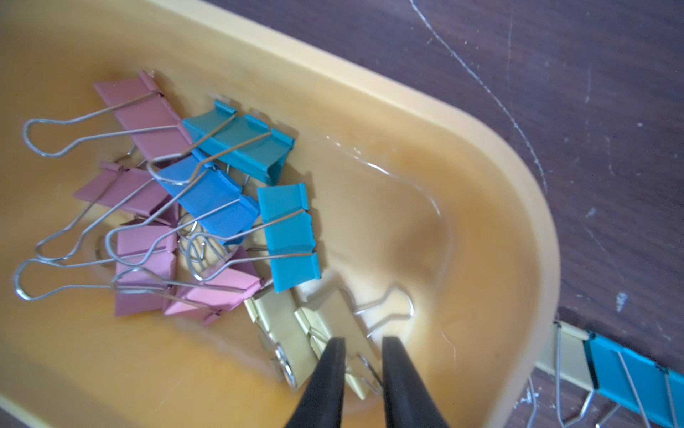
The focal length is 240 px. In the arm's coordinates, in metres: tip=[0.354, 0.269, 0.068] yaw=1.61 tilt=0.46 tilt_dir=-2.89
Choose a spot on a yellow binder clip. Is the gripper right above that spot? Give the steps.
Yellow binder clip: pixel (332, 314)
Spot straight below the gripper: (361, 307)
Offset right in the image: about -0.015 m
Offset up in the image: about -0.001 m
Image right, in the arm's axes = (cos(yaw), sin(yaw)) = (cos(1.61), sin(1.61)) = (-0.039, 0.999)
Image up, in the arm's axes = (-sin(yaw), cos(yaw)) = (-0.999, -0.039)
Move = offset right * image right + offset up * image up = -0.015 * (-0.039, 0.999) + (-0.001) * (-0.999, -0.039) = (0.002, -0.015) m
Goal = tip + move = (0.354, 0.269) + (0.002, -0.015) = (0.356, 0.254) m
Distance to move = sqrt(0.002^2 + (-0.015)^2) = 0.015 m
Lined up (within 0.02 m)? 0.015 < 0.02, so yes
